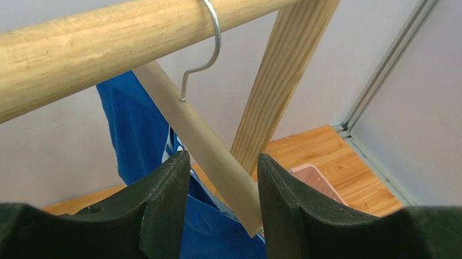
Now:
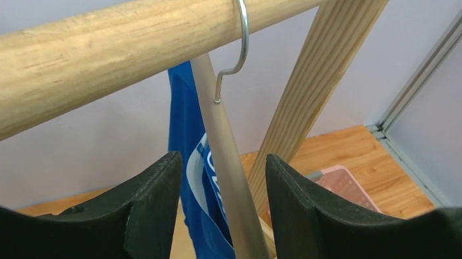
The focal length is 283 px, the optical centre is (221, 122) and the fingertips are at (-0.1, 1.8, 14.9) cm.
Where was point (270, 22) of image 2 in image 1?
[230, 26]
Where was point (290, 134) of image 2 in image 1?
[258, 132]
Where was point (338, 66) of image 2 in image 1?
[297, 66]
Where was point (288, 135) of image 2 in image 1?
[256, 133]
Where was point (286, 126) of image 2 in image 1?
[254, 125]
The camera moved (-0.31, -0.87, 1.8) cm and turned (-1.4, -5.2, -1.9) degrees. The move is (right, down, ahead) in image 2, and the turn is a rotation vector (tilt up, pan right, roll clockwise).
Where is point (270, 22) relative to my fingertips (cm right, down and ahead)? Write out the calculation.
In image 1: (230, 26)
Lens distortion: small
With the camera's turn undone = (230, 26) rotated by (1.4, 5.2, 1.9) degrees = (259, 18)
Shift in x = 259 − 270 = -11 px
Pixels from centre = 259 − 221 = 38 px
Depth = (focal length × move right − pixels from centre × move ahead) ÷ shift = (283 × (-0.31) − 38 × 1.8) ÷ (-11) = (-87.73 − 68.4) ÷ (-11) = -156.13 ÷ (-11) = 14.2 cm
Right of the camera = (x − centre x) × depth ÷ focal length = (270 − 221) × 14.2 ÷ 283 = 2.5 cm
Down from the camera = (y − centre y) × depth ÷ focal length = (22 − 122) × 14.2 ÷ 283 = -5.0 cm
From the fingertips = (right, down, depth) − fingertips = (2.5, -5.0, 14.2) − (-0.1, 1.8, 14.9) = (2.6, -6.8, -0.7) cm
Is that point where the fingertips would close? no
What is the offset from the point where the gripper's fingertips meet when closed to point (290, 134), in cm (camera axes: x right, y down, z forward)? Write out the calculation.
In image 1: (258, 132)
Lens distortion: small
With the camera's turn undone = (258, 132) rotated by (1.4, 5.2, 1.9) degrees = (284, 127)
Shift in y = 127 − 134 = -7 px, too small to triangulate
Estimated depth ≈ 35.0 cm
Right of the camera = (x − centre x) × depth ÷ focal length = (290 − 221) × 35.0 ÷ 283 = 8.5 cm
Down from the camera = (y − centre y) × depth ÷ focal length = (134 − 122) × 35.0 ÷ 283 = 1.5 cm
From the fingertips = (right, down, depth) − fingertips = (8.5, 1.5, 35.0) − (-0.1, 1.8, 14.9) = (8.6, -0.3, 20.1) cm
Is that point where the fingertips would close? no
